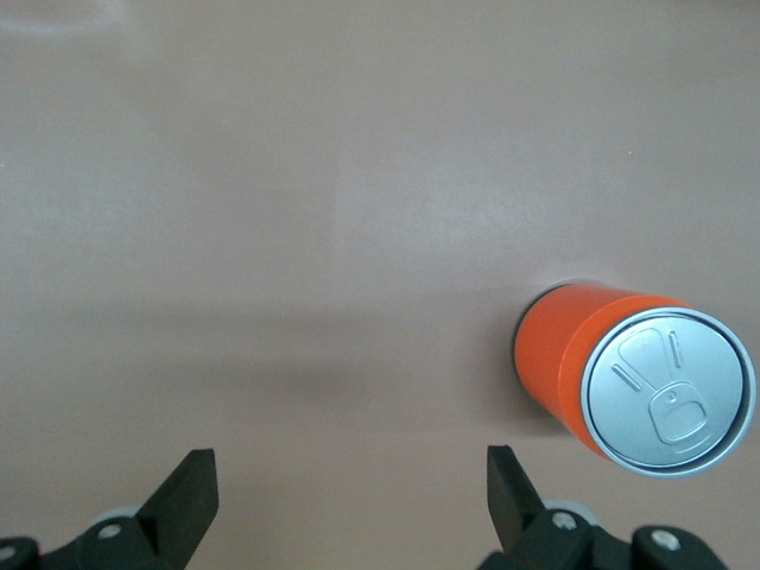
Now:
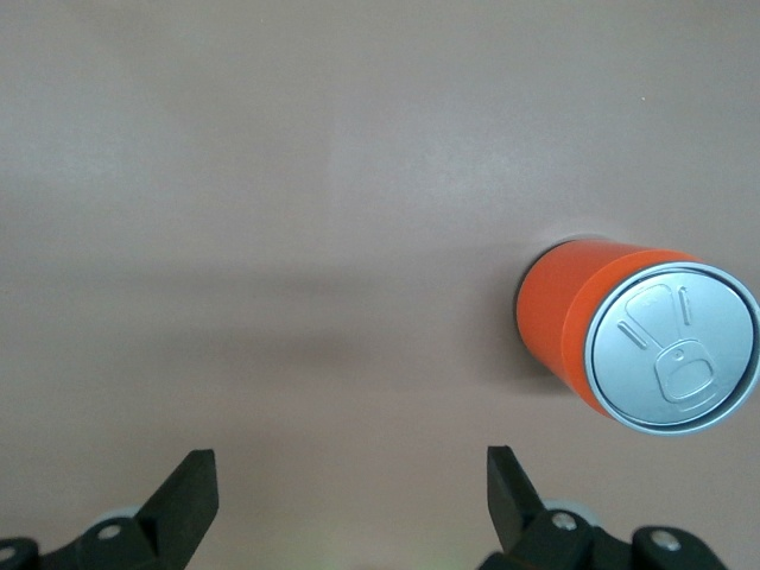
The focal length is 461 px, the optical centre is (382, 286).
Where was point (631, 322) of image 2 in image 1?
[624, 364]
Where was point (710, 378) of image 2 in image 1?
[704, 420]
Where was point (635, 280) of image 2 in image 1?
[628, 324]
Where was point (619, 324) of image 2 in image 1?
[613, 367]
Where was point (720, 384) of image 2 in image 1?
[713, 426]
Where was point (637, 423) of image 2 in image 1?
[633, 464]
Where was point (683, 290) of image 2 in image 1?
[673, 334]
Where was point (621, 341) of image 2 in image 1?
[615, 383]
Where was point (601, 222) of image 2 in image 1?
[594, 267]
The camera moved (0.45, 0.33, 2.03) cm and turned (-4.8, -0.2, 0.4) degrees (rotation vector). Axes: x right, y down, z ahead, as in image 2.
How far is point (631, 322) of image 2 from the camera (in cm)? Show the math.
Same point in image 1: (624, 364)
Lens distortion: small
Without the rotation = (624, 364) rotated by (4.8, 0.2, -0.4) degrees = (624, 323)
Disparity in x = 624 - 631 = -7 px, too small to triangulate
Depth ~ 41.3 cm
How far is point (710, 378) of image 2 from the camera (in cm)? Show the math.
Same point in image 1: (704, 420)
Lens distortion: small
Without the rotation = (704, 420) rotated by (4.8, 0.2, -0.4) degrees = (701, 377)
Disparity in x = 701 - 710 = -9 px, too small to triangulate
Depth ~ 42.1 cm
